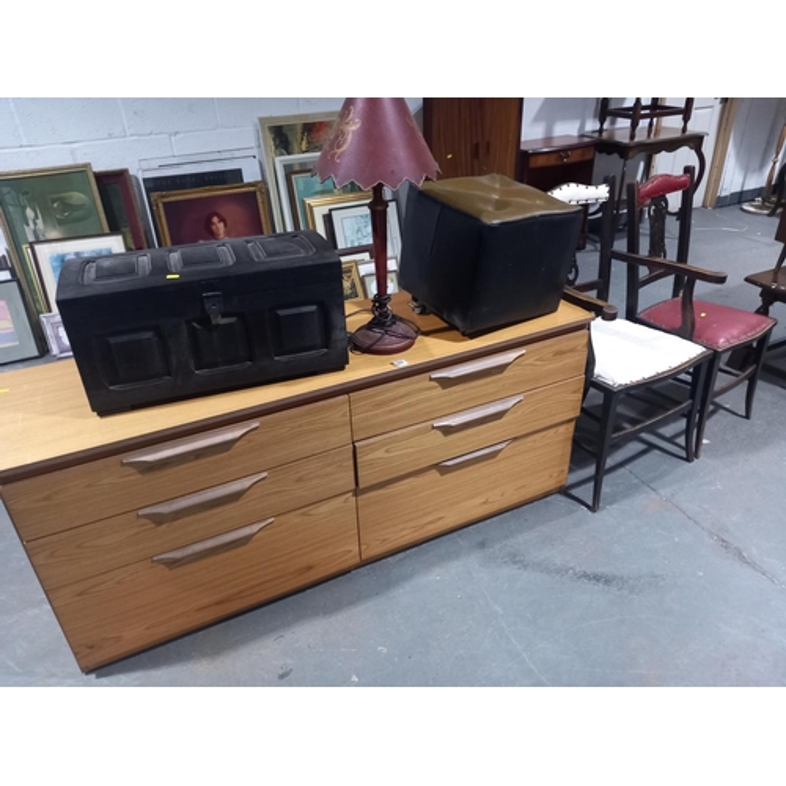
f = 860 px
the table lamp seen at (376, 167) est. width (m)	0.25
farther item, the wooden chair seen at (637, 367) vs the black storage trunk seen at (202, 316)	wooden chair
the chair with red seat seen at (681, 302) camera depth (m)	2.68
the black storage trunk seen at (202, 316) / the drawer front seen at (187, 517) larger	drawer front
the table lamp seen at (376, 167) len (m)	0.56
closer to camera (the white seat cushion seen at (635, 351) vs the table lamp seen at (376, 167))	table lamp
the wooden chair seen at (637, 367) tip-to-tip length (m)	0.93
